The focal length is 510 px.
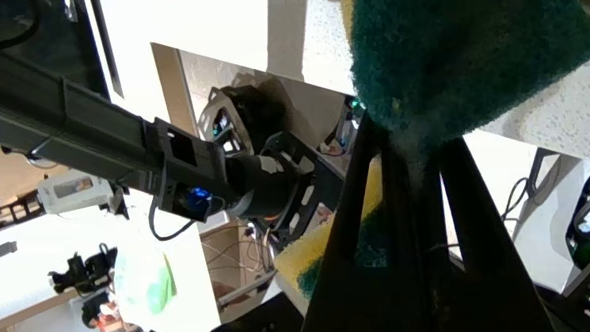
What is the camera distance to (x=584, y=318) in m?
0.85

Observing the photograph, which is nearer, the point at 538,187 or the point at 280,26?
the point at 280,26

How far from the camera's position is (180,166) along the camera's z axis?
580mm

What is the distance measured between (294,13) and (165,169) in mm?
226

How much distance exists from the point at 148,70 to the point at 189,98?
2.52 meters

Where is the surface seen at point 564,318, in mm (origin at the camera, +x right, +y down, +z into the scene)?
(457, 259, 828)

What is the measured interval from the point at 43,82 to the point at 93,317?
591.1 cm

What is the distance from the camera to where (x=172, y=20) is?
949mm

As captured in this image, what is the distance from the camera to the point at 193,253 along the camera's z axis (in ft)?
5.09

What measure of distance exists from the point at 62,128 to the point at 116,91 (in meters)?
1.07

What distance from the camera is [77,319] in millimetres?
5573

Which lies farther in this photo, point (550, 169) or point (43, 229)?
point (43, 229)

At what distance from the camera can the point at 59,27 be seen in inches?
52.50

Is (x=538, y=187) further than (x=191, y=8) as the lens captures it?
Yes

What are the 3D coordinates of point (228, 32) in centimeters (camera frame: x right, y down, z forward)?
(-9.5, -19.8, 75.7)

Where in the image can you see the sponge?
[451,17]

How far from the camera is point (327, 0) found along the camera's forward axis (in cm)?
52.0

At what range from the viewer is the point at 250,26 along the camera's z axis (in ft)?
2.27
